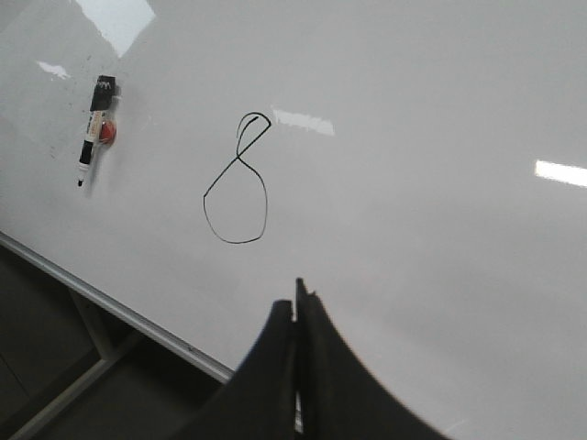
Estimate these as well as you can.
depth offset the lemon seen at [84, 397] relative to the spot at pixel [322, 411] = no lemon in view
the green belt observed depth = not in frame
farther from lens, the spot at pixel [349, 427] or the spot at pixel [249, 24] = the spot at pixel [249, 24]
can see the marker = yes
